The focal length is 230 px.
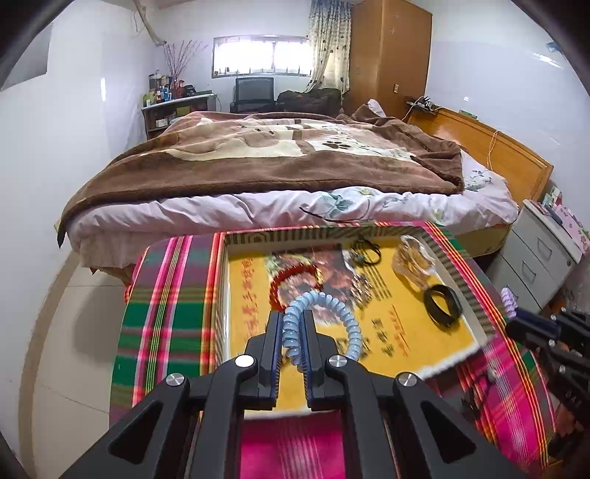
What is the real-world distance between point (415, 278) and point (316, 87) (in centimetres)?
260.2

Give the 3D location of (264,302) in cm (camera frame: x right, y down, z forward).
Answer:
(-3.2, 5.2, 25.8)

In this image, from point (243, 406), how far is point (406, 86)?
240.2cm

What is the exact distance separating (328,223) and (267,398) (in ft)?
1.66

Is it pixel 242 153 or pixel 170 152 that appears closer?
pixel 170 152

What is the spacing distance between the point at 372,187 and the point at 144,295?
644 mm

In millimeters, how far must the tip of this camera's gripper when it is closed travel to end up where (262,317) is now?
121

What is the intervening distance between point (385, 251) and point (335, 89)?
2437 mm

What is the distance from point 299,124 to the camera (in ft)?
4.64

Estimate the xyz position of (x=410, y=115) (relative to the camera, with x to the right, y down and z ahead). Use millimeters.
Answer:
(1112, -1346, 1608)

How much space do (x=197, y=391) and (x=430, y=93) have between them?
2.46 metres

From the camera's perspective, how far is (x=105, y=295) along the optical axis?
31.06 inches

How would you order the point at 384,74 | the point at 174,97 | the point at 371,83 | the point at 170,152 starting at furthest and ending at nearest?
the point at 174,97 → the point at 371,83 → the point at 384,74 → the point at 170,152

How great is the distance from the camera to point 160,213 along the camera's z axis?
467 millimetres

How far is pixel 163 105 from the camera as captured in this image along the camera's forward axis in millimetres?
1680

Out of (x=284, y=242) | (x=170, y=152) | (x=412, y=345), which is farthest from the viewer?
(x=170, y=152)

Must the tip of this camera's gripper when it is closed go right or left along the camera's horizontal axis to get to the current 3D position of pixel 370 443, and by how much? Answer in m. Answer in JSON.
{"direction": "right", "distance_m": 0.021}

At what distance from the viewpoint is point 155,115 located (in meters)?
1.69

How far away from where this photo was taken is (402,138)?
1244 millimetres

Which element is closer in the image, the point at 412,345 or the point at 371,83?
the point at 412,345

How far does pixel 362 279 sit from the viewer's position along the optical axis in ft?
0.95

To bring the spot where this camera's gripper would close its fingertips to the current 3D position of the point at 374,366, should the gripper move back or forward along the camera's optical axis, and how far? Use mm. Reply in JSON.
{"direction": "forward", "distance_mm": 74}

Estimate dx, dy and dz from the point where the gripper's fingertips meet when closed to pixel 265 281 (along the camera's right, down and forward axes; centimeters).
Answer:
(-3.4, -0.5, 15.1)

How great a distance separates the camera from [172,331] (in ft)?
0.73

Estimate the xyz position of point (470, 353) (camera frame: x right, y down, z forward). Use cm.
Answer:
(22.2, 11.9, 19.9)

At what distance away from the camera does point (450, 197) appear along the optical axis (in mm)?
692

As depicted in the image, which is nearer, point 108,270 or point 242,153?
point 108,270
